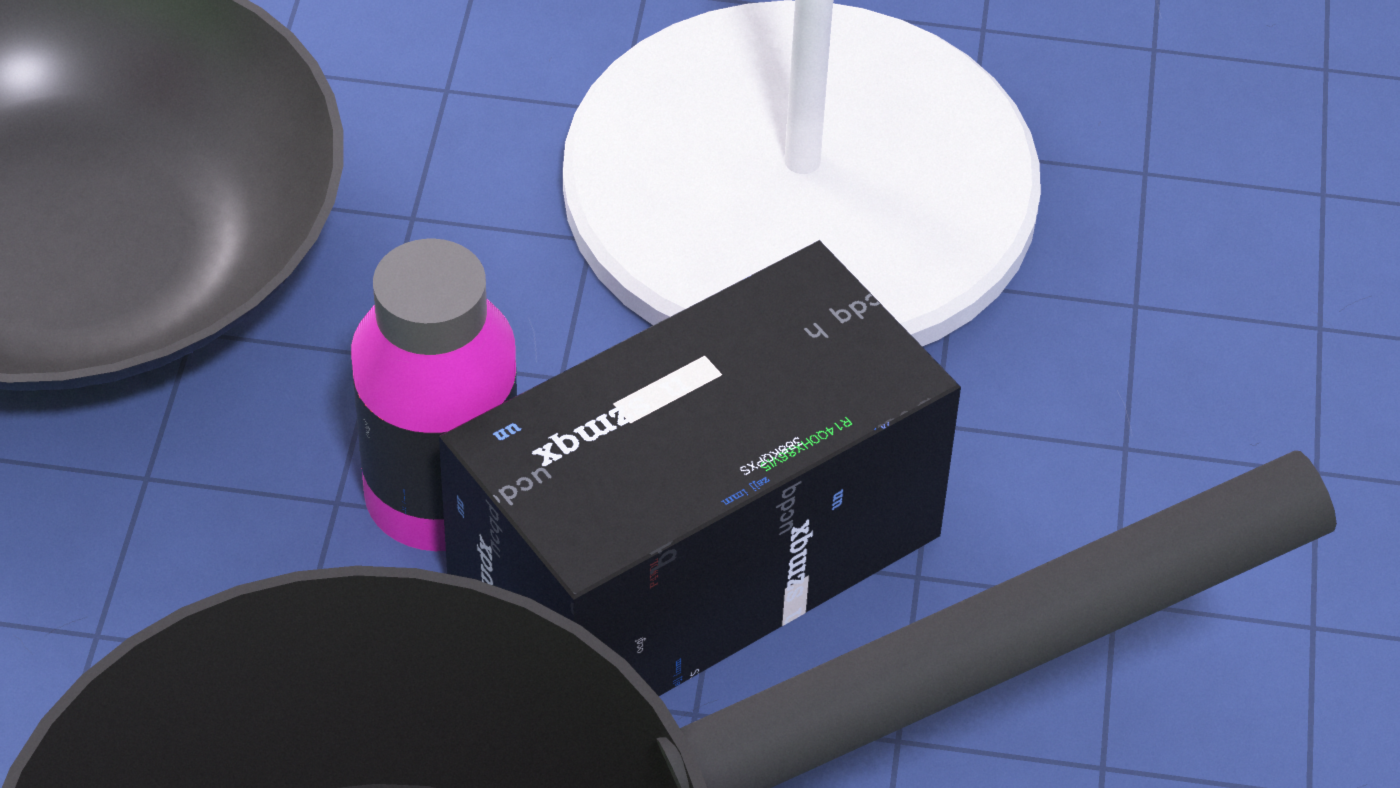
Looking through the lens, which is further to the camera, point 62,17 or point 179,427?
point 62,17

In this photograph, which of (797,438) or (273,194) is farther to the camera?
(273,194)

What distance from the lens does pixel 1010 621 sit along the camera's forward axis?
2.526ft

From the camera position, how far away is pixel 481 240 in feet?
3.246

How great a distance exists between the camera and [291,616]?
799 mm

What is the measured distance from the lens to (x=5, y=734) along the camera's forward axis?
0.872 meters

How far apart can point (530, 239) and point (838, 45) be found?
12.1 cm

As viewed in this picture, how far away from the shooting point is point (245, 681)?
2.665 ft

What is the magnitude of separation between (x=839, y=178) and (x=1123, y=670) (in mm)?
188

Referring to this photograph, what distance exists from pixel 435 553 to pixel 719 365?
105mm

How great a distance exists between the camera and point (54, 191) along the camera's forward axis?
3.255 ft

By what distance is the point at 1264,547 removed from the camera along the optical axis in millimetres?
779

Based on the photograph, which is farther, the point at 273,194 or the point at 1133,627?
the point at 273,194

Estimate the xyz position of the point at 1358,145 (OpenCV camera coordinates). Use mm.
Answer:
(209, -79, 1024)

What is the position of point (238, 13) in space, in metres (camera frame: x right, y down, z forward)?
(-0.143, -0.118, 0.996)

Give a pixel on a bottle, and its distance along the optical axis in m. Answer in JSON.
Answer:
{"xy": [424, 379], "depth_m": 0.862}

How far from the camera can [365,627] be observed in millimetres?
807

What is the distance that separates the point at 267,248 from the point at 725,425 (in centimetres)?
18.1
